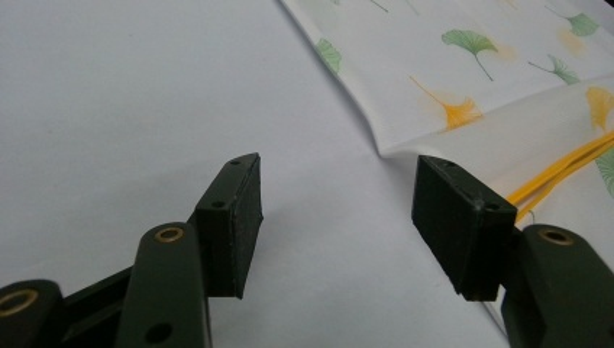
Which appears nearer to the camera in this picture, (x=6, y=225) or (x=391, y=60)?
(x=6, y=225)

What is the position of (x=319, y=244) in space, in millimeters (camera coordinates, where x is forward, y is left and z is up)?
(141, -5, -31)

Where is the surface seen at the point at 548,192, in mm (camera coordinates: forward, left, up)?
(198, -153, -11)

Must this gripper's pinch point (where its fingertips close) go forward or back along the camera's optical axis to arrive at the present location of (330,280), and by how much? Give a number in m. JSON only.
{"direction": "forward", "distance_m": 0.023}

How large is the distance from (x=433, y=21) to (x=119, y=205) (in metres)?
0.28

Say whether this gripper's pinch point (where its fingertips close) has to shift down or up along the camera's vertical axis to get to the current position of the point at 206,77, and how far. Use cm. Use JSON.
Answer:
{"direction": "up", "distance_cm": 5.4}

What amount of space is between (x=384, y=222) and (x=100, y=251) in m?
0.12

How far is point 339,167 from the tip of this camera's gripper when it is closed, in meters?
0.05

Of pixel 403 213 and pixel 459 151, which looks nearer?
pixel 403 213

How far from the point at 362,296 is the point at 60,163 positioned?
13.7cm

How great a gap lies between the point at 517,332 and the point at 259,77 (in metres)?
0.16

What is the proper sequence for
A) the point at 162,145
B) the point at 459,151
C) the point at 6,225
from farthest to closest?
1. the point at 459,151
2. the point at 162,145
3. the point at 6,225

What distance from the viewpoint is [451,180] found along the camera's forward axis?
85 mm

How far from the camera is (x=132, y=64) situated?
6.28 inches

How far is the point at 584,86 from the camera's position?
29.0 centimetres

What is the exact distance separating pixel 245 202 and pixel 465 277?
59 mm

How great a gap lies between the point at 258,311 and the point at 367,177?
85 millimetres

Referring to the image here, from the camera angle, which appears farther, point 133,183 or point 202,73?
point 202,73

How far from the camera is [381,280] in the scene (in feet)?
0.46

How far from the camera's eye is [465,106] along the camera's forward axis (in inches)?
8.68

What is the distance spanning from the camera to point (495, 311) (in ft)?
0.47

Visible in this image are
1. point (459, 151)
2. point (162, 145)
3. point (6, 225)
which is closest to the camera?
point (6, 225)

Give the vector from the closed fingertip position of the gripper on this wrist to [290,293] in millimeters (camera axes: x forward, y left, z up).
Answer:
(16, 17, -47)

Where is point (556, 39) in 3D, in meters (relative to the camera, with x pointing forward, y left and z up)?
(0.330, -0.264, 0.142)

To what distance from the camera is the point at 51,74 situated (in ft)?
0.47

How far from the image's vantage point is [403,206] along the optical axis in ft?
0.54

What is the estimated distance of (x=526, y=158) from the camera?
21.0cm
